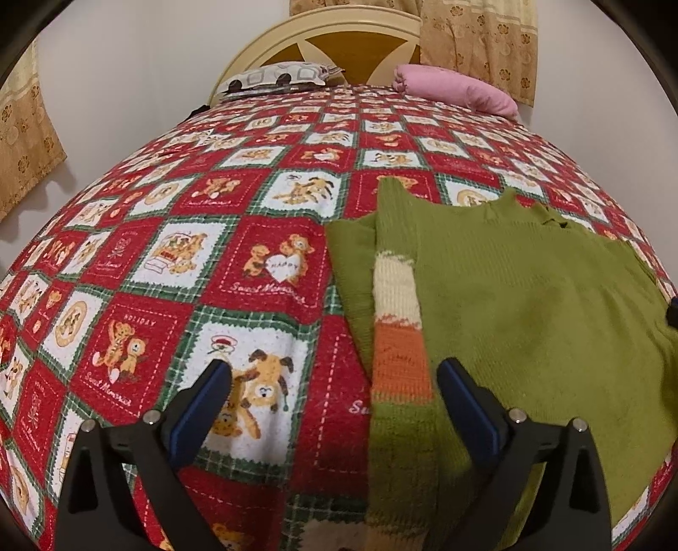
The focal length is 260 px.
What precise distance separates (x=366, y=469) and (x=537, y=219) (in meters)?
0.28

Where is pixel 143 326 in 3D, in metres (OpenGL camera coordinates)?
(-0.129, -0.026, -0.143)

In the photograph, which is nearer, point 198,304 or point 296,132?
point 198,304

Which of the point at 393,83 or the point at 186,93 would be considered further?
the point at 186,93

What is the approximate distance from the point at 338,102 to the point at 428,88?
43.6 centimetres

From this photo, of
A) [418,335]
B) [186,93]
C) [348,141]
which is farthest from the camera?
[186,93]

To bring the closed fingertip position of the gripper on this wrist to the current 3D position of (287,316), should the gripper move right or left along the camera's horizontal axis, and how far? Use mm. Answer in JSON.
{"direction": "left", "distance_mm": 25}

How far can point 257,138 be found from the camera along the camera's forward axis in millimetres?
380

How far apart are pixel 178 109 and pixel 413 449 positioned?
2.16 metres

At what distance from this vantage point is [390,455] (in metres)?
0.08

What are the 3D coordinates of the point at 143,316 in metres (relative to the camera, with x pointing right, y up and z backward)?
(-0.134, -0.019, -0.149)

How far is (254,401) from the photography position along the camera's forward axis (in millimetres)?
116

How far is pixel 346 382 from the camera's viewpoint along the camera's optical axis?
0.392 ft

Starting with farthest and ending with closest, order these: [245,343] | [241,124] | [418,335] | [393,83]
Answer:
[393,83], [241,124], [245,343], [418,335]

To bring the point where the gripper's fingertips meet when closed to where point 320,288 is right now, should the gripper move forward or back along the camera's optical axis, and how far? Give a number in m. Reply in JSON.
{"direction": "forward", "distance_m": 0.032}

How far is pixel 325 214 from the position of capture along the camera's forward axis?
215 millimetres

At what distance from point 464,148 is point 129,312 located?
20.00 inches

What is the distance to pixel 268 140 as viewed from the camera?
367 millimetres

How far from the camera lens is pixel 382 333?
10.6cm

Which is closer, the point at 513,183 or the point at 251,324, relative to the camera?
the point at 251,324

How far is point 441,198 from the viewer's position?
22.8 centimetres

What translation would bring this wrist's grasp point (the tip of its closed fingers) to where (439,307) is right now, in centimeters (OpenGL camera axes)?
(5.9, 2.5, -0.1)

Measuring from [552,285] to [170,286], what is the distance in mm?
285

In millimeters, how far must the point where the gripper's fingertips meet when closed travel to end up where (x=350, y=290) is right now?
38

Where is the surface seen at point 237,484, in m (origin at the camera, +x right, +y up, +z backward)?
(-0.043, -0.089, -0.088)

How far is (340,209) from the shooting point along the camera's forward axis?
22.0cm

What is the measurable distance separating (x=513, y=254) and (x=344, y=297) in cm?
14.1
